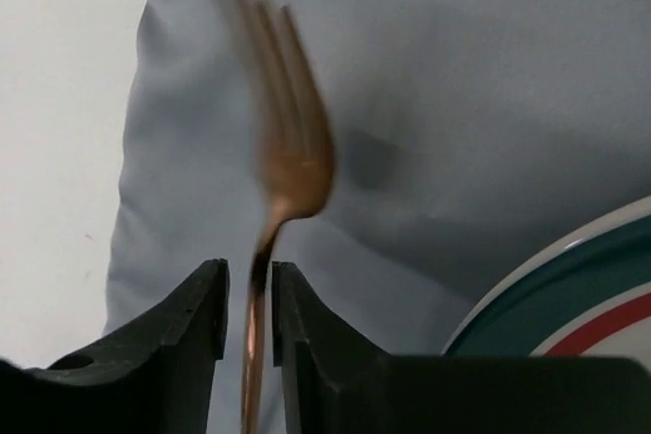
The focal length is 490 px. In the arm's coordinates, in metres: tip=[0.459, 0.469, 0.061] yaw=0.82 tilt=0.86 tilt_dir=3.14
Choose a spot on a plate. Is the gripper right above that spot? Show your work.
Plate: at (581, 297)
Going straight down, the gripper lands at: (303, 247)
Offset right in the picture ~ 0.083 m
Offset up in the picture ~ 0.009 m (measured parallel to the ground, though from here the point appears below the landing spot)
Picture right, in the arm's axes = (cos(yaw), sin(yaw)) = (cos(0.82), sin(0.82)) = (0.682, 0.731)
Picture up, in the arm's axes = (-sin(yaw), cos(yaw)) = (-0.731, 0.682)
Move = offset right * picture right + offset up * picture up = 0.083 * (0.682, 0.731) + 0.009 * (-0.731, 0.682) = (0.050, 0.067) m
Target = tip + move = (0.459, 0.469) + (0.050, 0.067) = (0.509, 0.536) m
Length of the move = sqrt(0.050**2 + 0.067**2) = 0.084 m
Lined up (within 0.02 m)? 0.084 >= 0.02, so no
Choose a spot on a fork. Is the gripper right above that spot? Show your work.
Fork: at (297, 149)
Going straight down, the gripper lands at: (303, 247)
Offset right in the picture ~ 0.005 m
Offset up in the picture ~ 0.035 m
Picture right, in the arm's axes = (cos(yaw), sin(yaw)) = (cos(0.82), sin(0.82)) = (0.682, 0.731)
Picture up, in the arm's axes = (-sin(yaw), cos(yaw)) = (-0.731, 0.682)
Move = offset right * picture right + offset up * picture up = 0.005 * (0.682, 0.731) + 0.035 * (-0.731, 0.682) = (-0.022, 0.028) m
Target = tip + move = (0.459, 0.469) + (-0.022, 0.028) = (0.437, 0.497) m
Length of the move = sqrt((-0.022)**2 + 0.028**2) = 0.036 m
Lined up (within 0.02 m)? 0.036 >= 0.02, so no
